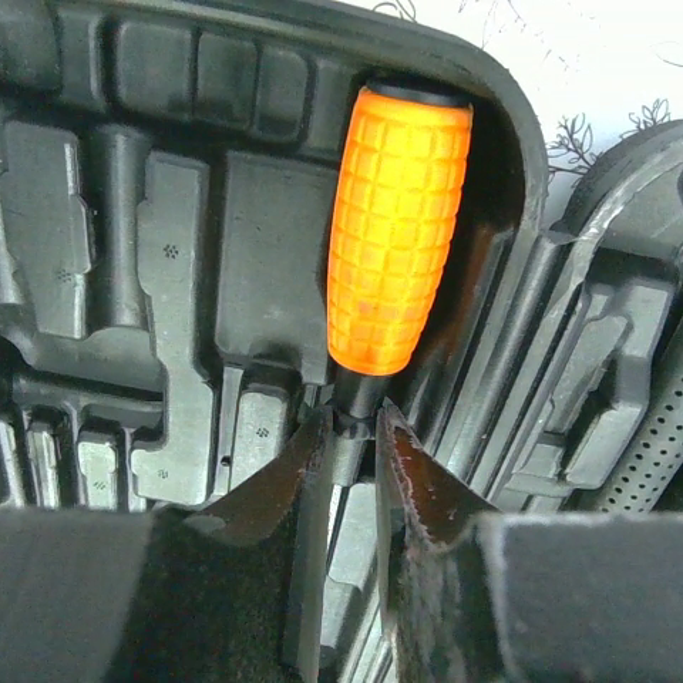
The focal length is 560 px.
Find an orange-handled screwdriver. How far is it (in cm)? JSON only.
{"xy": [409, 135], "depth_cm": 10.1}
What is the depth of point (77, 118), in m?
0.114
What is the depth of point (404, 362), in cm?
13.2
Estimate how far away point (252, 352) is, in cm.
14.4
